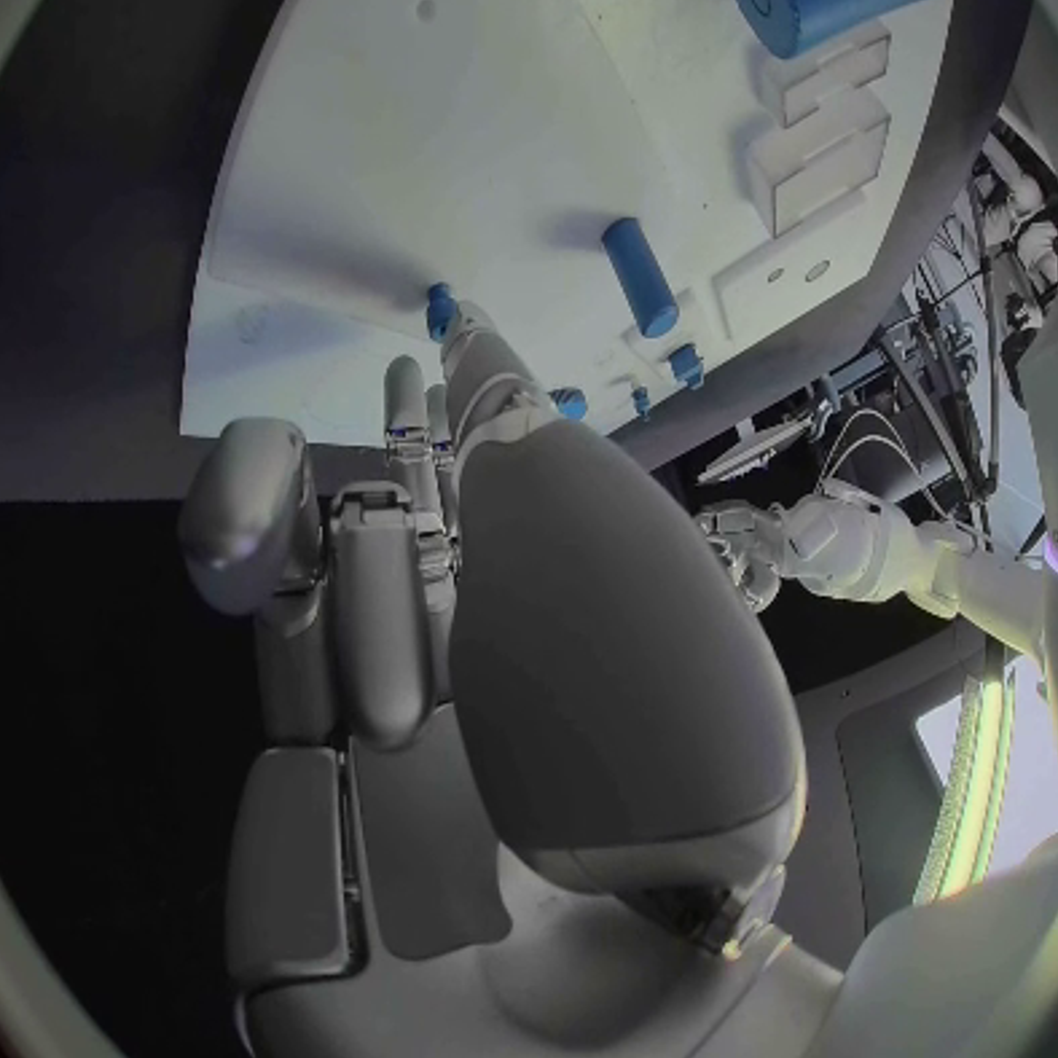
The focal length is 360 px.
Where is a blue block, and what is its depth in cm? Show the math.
Location: (648, 291)
Edges: (617, 221), (664, 333)
Apparent span = sqrt((664 - 617)^2 + (333 - 221)^2) = 121 px
Real span ≈ 3.9 cm
Depth = focal length * real span / apparent span = 360 * 3.9 / 121 = 11.6 cm
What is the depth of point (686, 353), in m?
0.250
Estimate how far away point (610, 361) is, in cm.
24.9
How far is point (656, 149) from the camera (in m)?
0.106
